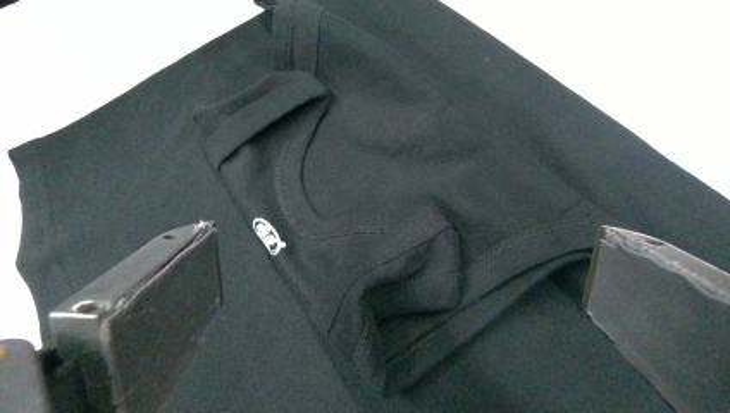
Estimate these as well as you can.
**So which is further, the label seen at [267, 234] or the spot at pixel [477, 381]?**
the label seen at [267, 234]

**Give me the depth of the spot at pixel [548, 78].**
21.9cm

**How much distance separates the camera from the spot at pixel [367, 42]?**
21.9cm

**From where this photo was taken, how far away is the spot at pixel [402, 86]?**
21.5cm

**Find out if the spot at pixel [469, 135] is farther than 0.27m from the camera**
nope

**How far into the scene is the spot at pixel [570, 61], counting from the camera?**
23.7cm

